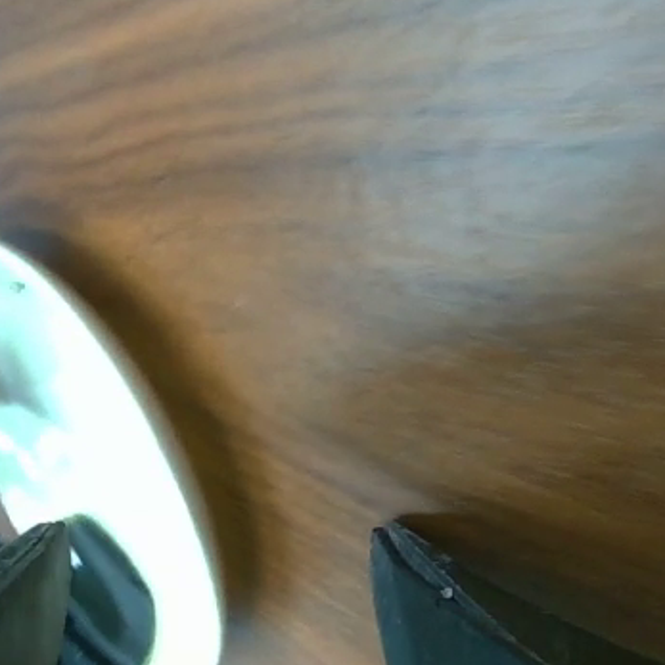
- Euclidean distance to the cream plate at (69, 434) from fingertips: 11.7 cm.
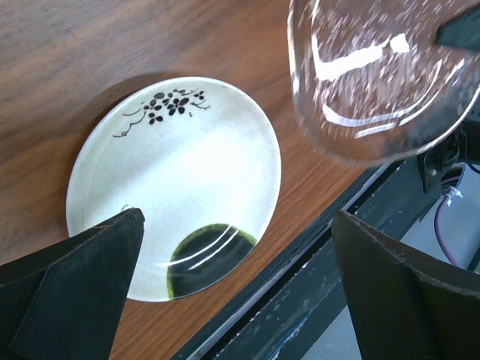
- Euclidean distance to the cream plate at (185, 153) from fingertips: 8.0 cm.
